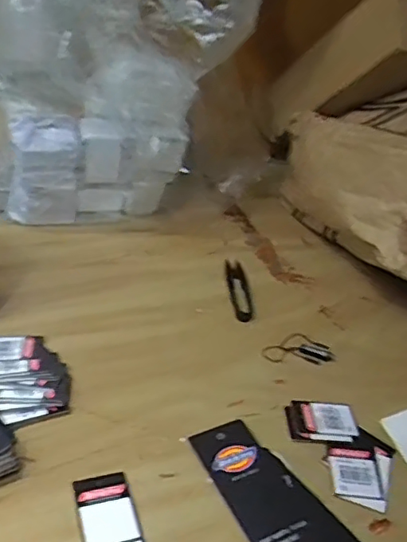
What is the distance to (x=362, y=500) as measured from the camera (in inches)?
15.98

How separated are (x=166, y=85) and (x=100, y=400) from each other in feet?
0.95

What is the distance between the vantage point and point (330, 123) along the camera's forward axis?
25.11 inches

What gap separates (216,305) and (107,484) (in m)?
0.23

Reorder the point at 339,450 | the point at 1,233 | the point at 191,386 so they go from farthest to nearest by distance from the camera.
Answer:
1. the point at 1,233
2. the point at 191,386
3. the point at 339,450

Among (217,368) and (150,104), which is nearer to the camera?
(217,368)

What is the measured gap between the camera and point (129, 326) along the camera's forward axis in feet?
1.76

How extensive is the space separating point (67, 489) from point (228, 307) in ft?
0.81

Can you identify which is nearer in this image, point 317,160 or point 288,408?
point 288,408

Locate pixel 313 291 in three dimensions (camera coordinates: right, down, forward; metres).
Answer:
(0.115, 0.022, 0.607)

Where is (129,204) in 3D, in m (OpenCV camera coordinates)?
(-0.082, -0.073, 0.647)

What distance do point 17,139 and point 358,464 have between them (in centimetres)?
43.1

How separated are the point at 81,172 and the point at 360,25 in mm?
350

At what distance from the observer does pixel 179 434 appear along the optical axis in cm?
43.5

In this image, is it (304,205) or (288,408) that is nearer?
(288,408)

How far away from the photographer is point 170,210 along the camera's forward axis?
2.263 ft

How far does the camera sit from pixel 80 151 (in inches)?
23.23

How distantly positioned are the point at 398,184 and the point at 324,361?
0.18 metres

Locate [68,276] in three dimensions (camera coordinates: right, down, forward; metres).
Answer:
(-0.138, 0.007, 0.587)

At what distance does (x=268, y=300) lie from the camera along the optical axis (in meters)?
0.58

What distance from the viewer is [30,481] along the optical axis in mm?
383

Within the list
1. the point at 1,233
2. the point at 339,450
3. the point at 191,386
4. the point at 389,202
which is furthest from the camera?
the point at 1,233

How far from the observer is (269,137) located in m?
0.80
